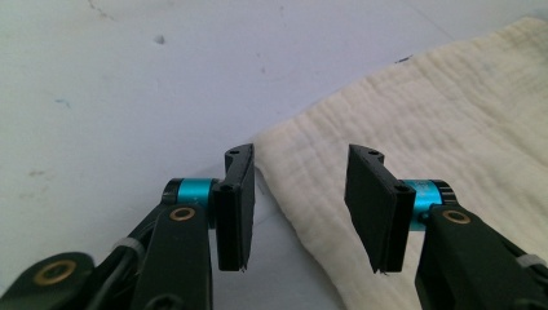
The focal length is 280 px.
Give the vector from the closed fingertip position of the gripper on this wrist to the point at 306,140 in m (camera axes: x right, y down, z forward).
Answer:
(0.007, -0.015, 0.026)

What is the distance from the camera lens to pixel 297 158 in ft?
0.44

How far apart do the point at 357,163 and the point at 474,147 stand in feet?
0.36

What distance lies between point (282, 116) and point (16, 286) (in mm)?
115

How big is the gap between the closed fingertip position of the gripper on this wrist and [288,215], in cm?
1.9

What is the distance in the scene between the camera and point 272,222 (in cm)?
11.5

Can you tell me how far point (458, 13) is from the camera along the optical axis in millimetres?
235

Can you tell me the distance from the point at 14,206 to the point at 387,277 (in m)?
0.14

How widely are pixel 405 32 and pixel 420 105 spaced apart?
0.230ft

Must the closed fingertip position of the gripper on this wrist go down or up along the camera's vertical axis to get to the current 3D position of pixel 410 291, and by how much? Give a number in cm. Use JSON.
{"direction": "down", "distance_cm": 4.7}

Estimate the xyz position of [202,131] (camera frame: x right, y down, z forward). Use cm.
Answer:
(-3.4, -1.1, 13.1)

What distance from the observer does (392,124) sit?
0.16 meters

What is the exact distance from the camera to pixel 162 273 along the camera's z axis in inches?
2.03

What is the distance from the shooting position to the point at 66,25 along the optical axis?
148mm

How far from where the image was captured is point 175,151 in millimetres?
123

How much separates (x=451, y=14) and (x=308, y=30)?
0.14m

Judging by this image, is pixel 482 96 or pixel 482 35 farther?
pixel 482 35

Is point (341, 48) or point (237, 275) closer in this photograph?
point (237, 275)

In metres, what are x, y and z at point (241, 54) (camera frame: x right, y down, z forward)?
(-0.019, -0.058, 0.161)

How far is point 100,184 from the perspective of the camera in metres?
0.11

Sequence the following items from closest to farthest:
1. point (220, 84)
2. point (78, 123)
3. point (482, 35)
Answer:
1. point (78, 123)
2. point (220, 84)
3. point (482, 35)

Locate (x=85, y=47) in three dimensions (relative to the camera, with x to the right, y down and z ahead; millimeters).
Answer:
(-97, -56, 143)

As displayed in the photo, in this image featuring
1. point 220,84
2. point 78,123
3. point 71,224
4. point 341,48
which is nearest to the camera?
point 71,224

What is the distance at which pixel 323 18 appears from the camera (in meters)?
0.19

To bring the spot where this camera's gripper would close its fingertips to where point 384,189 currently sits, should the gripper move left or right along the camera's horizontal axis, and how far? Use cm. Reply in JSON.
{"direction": "right", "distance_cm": 2.0}

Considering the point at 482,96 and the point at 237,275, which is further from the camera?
the point at 482,96
